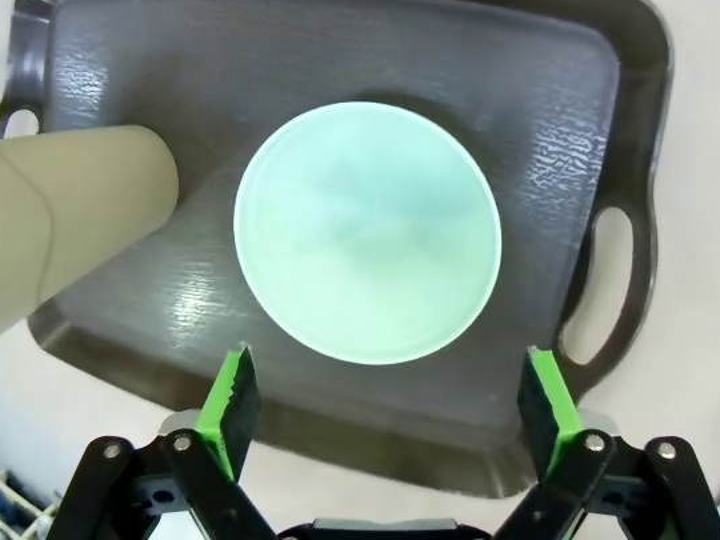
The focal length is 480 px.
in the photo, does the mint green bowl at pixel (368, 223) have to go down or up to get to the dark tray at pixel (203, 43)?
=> up
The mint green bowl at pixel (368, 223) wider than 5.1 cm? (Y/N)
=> Y
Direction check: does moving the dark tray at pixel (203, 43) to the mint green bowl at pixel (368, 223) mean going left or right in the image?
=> right
